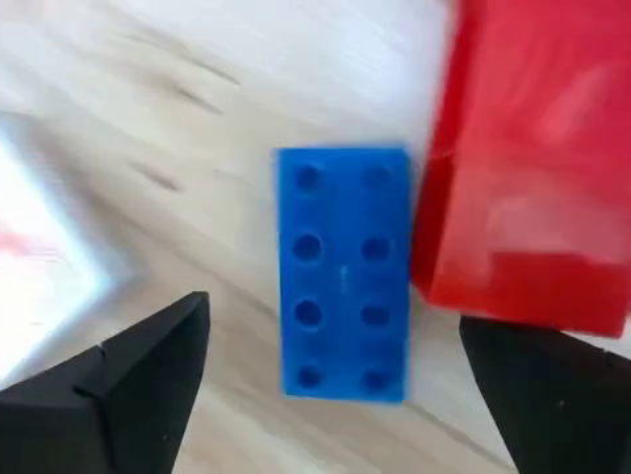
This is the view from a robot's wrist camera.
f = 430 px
The camera sees the red brick at <560, 171> at a depth of 0.080 metres.
Measured in 3D, the distance from the red brick at <560, 171> to the blue brick at <345, 269> is 0.048 metres.
Looking through the camera, the point at <429, 332> is about 0.123 metres away.
